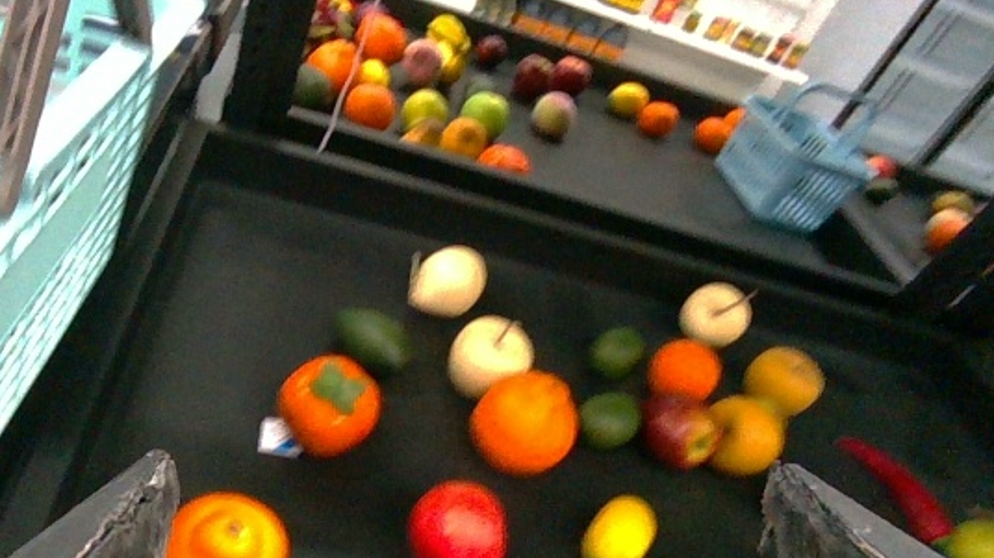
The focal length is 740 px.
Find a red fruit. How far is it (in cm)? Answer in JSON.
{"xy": [455, 521], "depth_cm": 56.5}
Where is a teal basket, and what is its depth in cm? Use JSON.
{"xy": [789, 165], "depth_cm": 138.0}
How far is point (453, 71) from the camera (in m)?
1.38
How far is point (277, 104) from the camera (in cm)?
90.8
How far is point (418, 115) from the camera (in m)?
1.17
